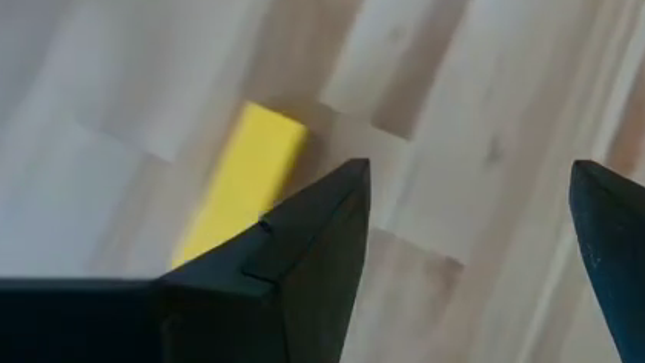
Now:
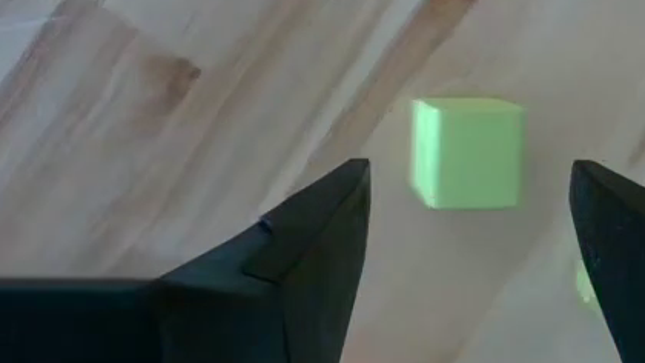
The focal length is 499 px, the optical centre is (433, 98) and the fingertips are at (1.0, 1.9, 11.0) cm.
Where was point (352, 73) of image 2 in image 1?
[563, 243]
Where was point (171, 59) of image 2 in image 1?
[443, 260]
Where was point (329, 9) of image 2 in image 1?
[537, 202]
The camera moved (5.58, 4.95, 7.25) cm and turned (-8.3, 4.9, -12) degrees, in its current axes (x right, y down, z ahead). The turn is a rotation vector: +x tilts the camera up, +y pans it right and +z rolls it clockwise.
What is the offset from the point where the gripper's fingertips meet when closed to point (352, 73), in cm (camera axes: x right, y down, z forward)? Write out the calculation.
Match in image 1: (563, 243)
Lens distortion: small
Without the rotation = (563, 243) rotated by (8.3, -4.9, 12) degrees = (491, 184)
Shift in x = 491 − 352 = 139 px
Pixels from centre = 491 − 433 = 58 px
Depth = (focal length × move right − pixels from centre × move ahead) / shift = (499 × 5.58 − 58 × 7.25) / 139 = (2784.42 − 420.5) / 139 = 2363.92 / 139 = 17.0 cm
Right of the camera = (x − centre x) × depth / focal length = (352 − 433) × 17.0 / 499 = -2.8 cm
Down from the camera = (y − centre y) × depth / focal length = (73 − 98) × 17.0 / 499 = -0.9 cm
Offset = (right, down, depth) − fingertips = (-2.8, -0.9, 17.0) − (1.0, 1.9, 11.0) = (-3.8, -2.8, 6.0) cm
Between the fingers? no
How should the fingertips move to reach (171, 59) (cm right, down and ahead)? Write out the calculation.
Match in image 1: (443, 260)
Lens distortion: small
Without the rotation = (443, 260) rotated by (8.3, -4.9, 12) degrees = (375, 178)
Shift in x = 375 − 171 = 204 px
Pixels from centre = 375 − 433 = -58 px
Depth = (focal length × move right − pixels from centre × move ahead) / shift = (499 × 5.58 − (-58) × 7.25) / 204 = (2784.42 − (-420.5)) / 204 = 3204.92 / 204 = 15.7 cm
Right of the camera = (x − centre x) × depth / focal length = (171 − 433) × 15.7 / 499 = -8.2 cm
Down from the camera = (y − centre y) × depth / focal length = (59 − 98) × 15.7 / 499 = -1.2 cm
Offset = (right, down, depth) − fingertips = (-8.2, -1.2, 15.7) − (1.0, 1.9, 11.0) = (-9.2, -3.1, 4.7) cm
Between the fingers? no
